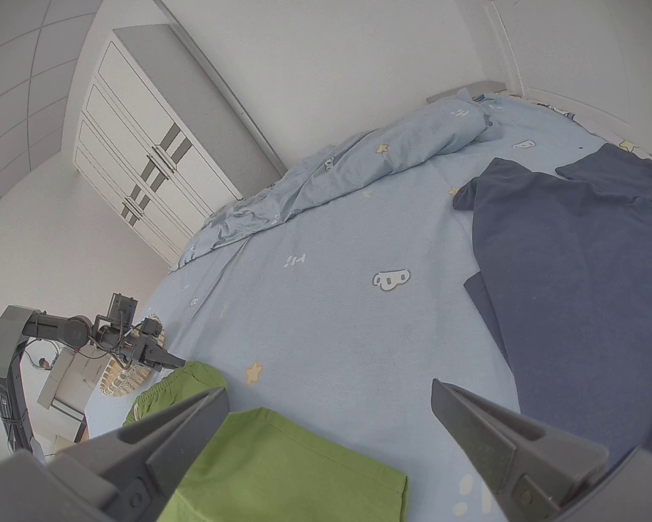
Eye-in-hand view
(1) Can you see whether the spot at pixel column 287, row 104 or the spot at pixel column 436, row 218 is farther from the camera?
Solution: The spot at pixel column 287, row 104.
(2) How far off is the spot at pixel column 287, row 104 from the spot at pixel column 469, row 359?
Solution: 67.9 inches.
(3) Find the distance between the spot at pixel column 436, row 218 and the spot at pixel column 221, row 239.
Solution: 32.6 inches.
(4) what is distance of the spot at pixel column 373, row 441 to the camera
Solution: 6.2 inches.
